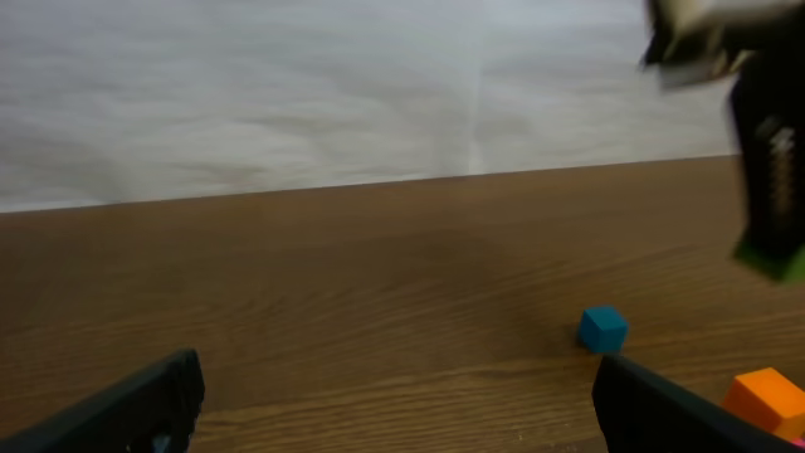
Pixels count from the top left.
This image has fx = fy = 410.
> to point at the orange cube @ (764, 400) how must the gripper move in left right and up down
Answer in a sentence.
Slide 20.6 cm to the right and 11.8 cm down.
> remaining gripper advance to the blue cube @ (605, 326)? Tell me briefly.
19.7 cm in the pointing direction.
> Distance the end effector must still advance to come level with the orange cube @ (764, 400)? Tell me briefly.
About 10.6 cm along the axis.
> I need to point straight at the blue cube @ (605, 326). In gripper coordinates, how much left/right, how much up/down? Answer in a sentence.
To center the blue cube @ (605, 326) on the tool axis, the gripper moves 15.9 cm to the right and 14.4 cm down.
